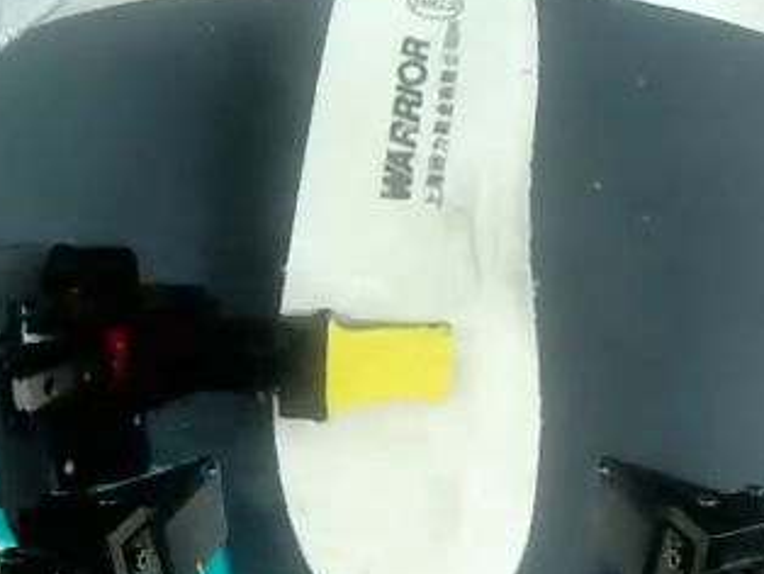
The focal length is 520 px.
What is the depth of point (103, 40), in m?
0.342
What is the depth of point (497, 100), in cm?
14.7
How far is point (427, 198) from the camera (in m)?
0.150
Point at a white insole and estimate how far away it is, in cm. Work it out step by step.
Pixel: (407, 494)
Endpoints: (285, 284), (531, 284)
Apparent size = 531 - 285 = 246 px
True size: about 7.3 cm
Depth = focal length * true size / apparent size = 520 * 7.3 / 246 = 15.4 cm
